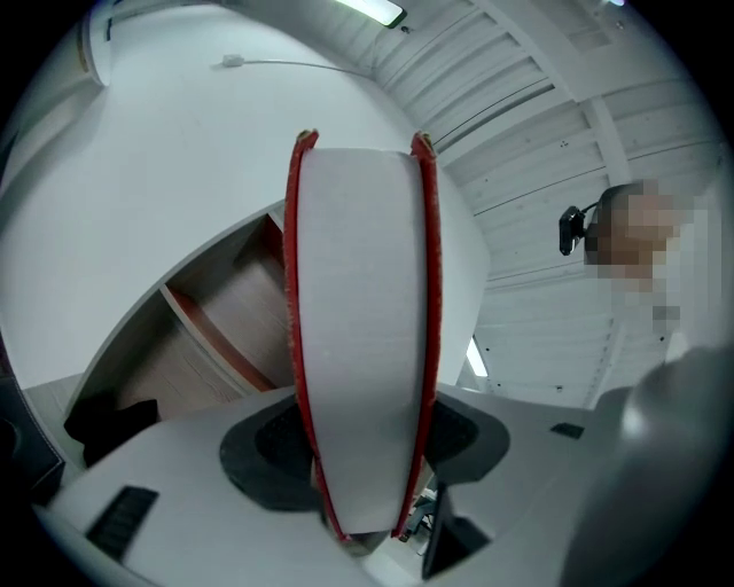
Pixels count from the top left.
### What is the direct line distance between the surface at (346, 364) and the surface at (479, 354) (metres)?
2.304 m

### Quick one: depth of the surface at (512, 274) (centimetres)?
137.9 cm

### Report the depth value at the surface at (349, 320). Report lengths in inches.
2.6 in

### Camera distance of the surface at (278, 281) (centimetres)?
36.7 cm

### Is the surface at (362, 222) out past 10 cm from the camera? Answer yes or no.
no

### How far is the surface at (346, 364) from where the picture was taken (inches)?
2.7 in

